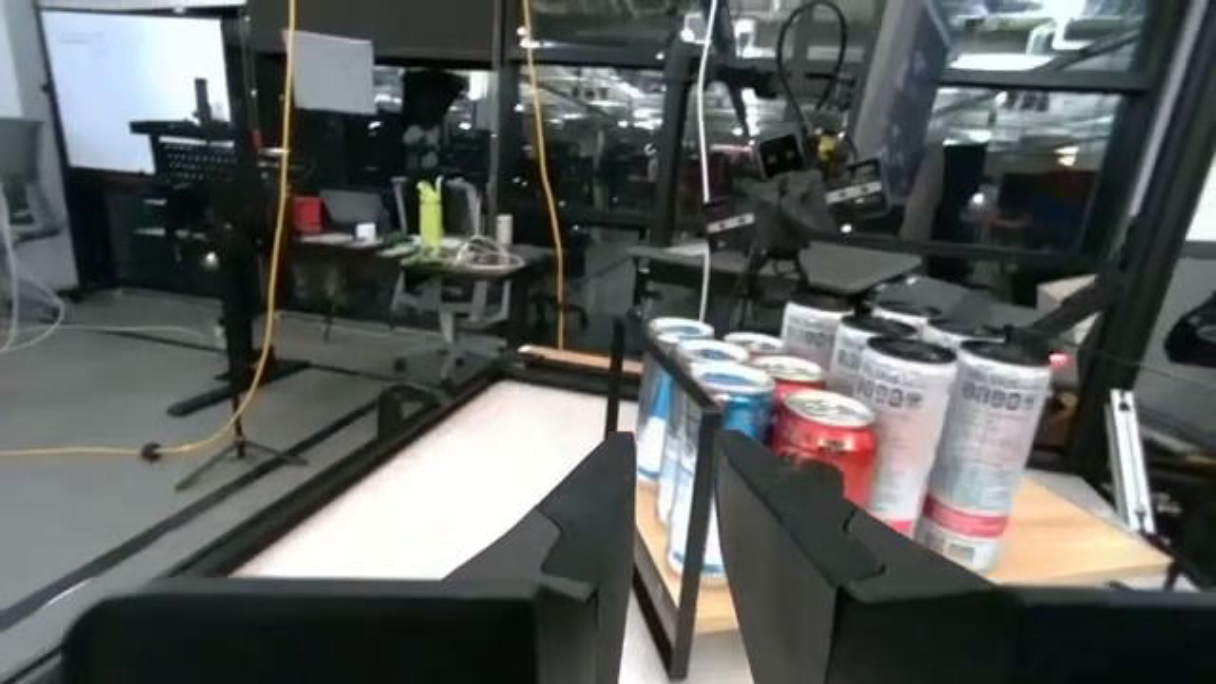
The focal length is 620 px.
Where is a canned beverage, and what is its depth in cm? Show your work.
Pixel: (825, 420)
Edge pixels: (774, 435), (875, 455)
Size in pixels = sqrt((875 - 774)^2 + (455 - 435)^2) = 103 px
Real size ≈ 5.7 cm
Distance = focal length * real size / size in pixels = 620 * 5.7 / 103 = 34.3 cm
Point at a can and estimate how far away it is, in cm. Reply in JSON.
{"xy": [1002, 388], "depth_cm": 38.9}
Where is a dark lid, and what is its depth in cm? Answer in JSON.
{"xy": [909, 350], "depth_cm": 38.8}
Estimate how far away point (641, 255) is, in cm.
121.8
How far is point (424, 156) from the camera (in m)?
3.622
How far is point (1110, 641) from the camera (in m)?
0.035
